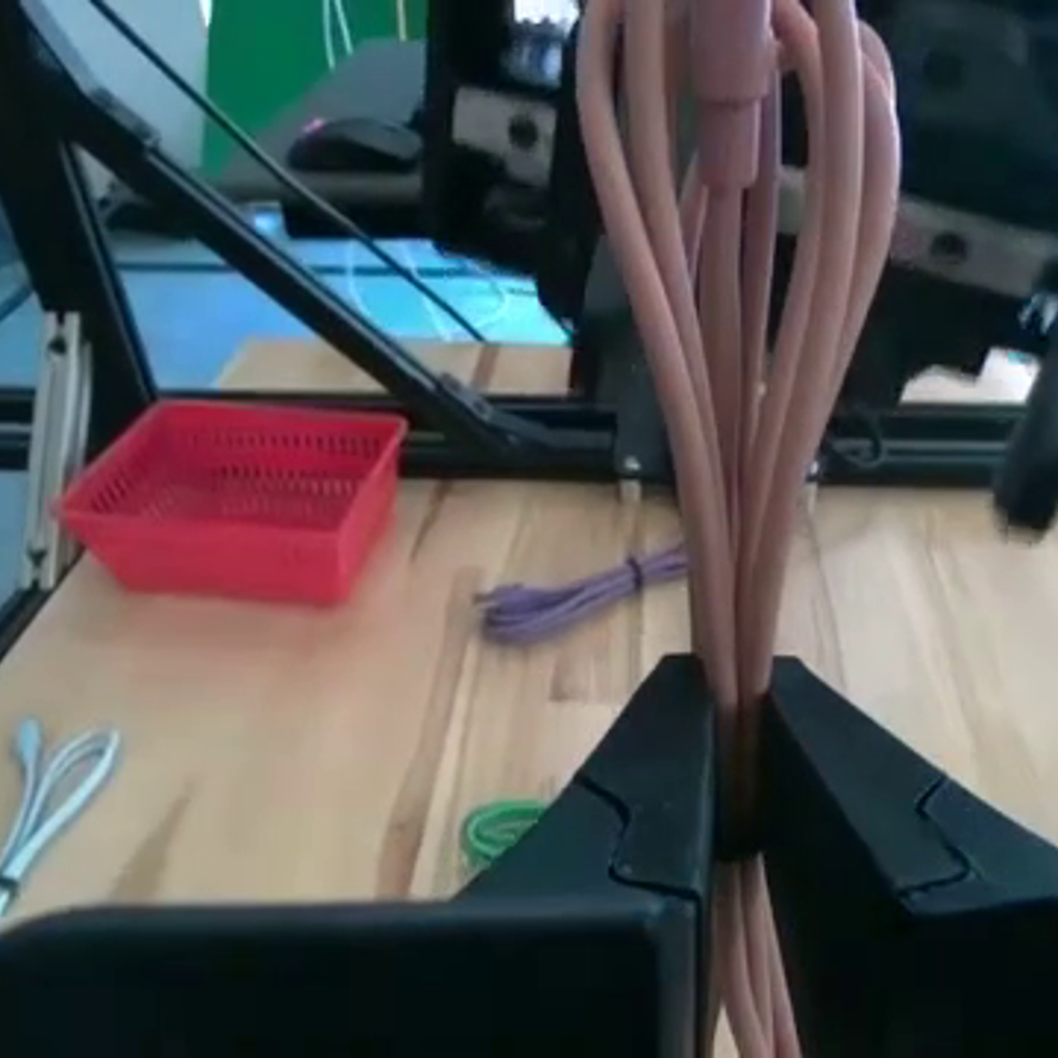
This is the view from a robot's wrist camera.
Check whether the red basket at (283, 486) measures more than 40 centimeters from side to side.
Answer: no
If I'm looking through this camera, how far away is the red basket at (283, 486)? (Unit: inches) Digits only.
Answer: 22.3
